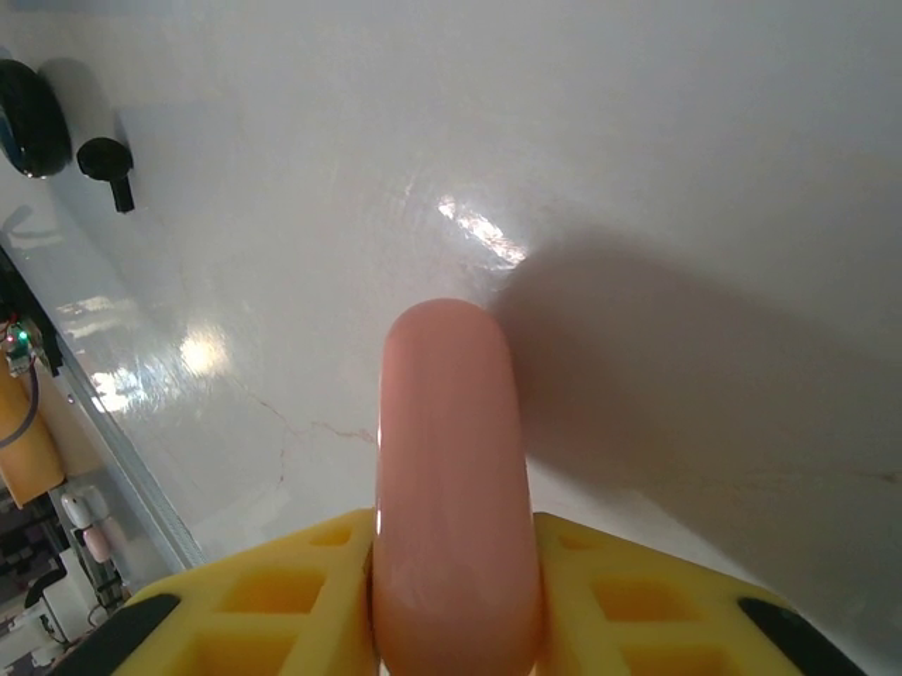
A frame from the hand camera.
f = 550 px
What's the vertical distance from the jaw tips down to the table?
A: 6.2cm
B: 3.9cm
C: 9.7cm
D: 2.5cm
D
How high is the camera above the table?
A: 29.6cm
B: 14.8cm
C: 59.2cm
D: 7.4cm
D
